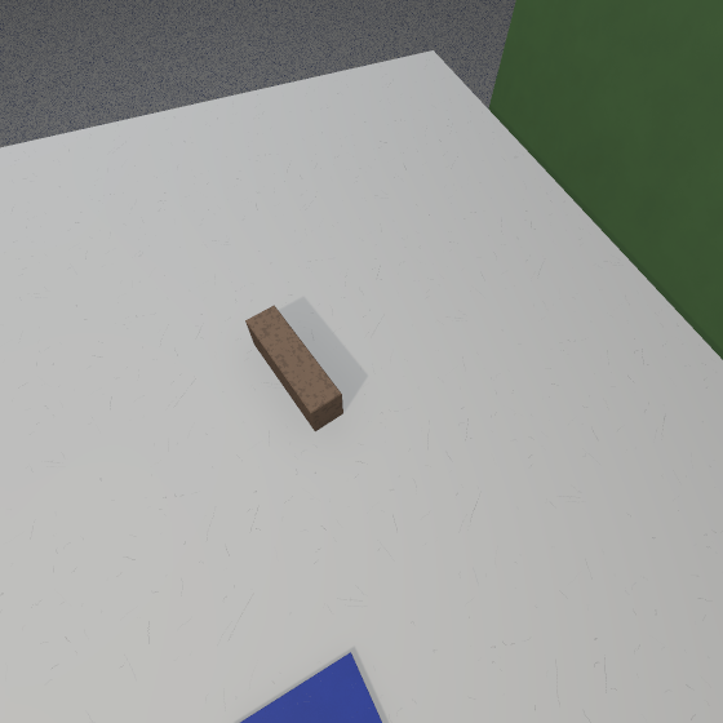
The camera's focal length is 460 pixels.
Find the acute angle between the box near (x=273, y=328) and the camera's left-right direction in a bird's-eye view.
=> 55 deg
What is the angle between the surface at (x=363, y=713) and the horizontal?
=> 0 deg
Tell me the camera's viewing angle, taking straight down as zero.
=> 30 deg
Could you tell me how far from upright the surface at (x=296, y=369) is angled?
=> 90 deg
